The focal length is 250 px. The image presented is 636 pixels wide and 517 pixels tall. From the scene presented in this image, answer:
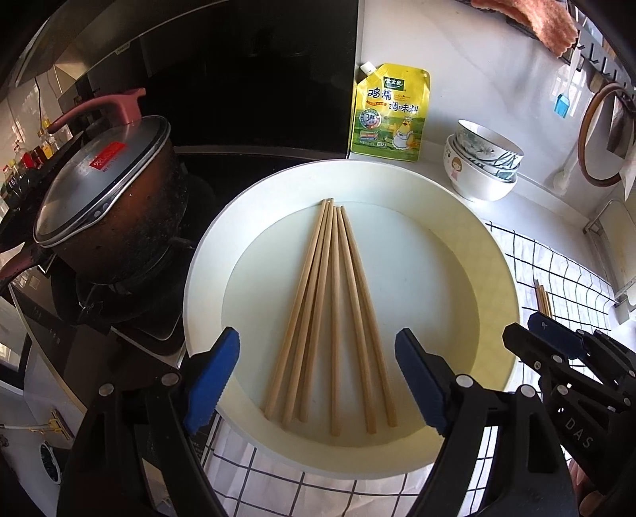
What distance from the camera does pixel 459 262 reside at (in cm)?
24.6

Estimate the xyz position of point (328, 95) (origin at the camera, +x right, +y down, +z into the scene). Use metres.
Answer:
(0.017, -0.247, 0.289)

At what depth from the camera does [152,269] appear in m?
0.213

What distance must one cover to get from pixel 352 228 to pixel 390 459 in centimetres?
22.7

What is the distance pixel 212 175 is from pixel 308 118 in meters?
0.184

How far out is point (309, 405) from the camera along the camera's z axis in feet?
0.561

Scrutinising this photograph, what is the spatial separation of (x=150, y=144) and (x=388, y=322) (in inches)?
10.45

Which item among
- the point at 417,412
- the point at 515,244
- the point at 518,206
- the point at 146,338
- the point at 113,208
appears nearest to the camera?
the point at 113,208

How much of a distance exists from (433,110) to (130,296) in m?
0.515

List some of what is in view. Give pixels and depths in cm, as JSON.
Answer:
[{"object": "big white dish", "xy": [493, 255], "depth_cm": 19.7}]

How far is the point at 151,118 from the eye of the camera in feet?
0.594

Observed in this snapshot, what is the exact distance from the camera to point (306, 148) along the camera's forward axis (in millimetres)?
378

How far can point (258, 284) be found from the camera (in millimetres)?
230

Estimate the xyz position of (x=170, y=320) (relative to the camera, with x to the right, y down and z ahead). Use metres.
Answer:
(-0.160, 0.059, 0.226)

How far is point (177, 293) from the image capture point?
9.21 inches

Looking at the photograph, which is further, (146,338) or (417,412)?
(146,338)

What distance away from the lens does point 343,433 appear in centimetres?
16.0

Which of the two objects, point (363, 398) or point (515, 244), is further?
point (515, 244)
